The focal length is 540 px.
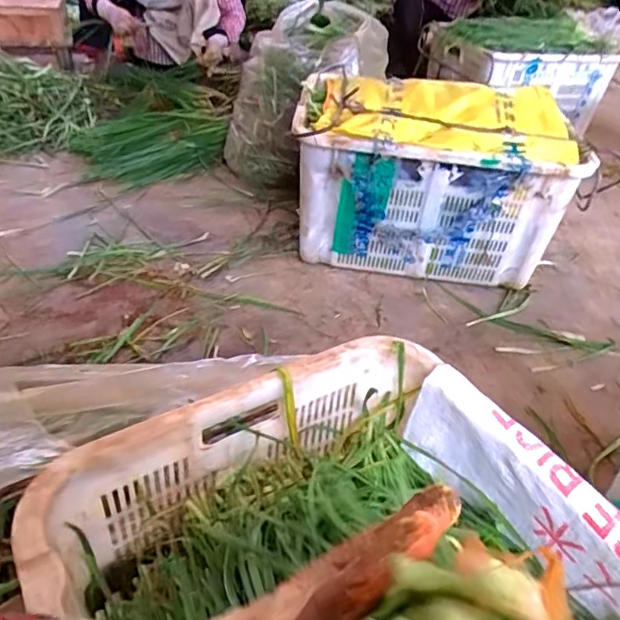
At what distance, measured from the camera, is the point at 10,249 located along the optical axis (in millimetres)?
1315

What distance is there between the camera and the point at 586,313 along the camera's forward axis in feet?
4.478

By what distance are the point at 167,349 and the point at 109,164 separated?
860mm

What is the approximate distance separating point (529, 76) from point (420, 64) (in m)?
0.549

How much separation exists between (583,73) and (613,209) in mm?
704

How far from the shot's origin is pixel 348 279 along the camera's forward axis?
1412 mm

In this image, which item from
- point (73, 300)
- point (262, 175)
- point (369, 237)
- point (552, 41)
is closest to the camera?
point (73, 300)

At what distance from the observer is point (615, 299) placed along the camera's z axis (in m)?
1.427

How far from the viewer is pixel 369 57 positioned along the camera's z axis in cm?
181.4

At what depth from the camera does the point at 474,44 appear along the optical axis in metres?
2.128

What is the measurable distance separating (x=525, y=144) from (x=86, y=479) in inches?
44.03

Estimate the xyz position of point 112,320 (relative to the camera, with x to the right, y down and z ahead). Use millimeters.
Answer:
(-428, 22, 1176)

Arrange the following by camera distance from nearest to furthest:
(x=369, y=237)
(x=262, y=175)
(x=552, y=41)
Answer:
(x=369, y=237) < (x=262, y=175) < (x=552, y=41)

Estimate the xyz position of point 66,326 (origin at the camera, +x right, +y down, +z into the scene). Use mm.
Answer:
(-514, 34, 1143)

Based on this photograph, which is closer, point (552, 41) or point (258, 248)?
point (258, 248)

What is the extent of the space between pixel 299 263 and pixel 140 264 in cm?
39.7

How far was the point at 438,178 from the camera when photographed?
1231 mm

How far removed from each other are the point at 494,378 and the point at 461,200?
41.2 cm

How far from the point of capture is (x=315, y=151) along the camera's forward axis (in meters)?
1.219

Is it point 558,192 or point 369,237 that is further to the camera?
point 369,237

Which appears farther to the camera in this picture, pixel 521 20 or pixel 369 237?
pixel 521 20

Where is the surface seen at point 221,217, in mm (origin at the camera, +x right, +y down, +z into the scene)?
(-257, -270, 1576)

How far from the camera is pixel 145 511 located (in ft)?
1.911
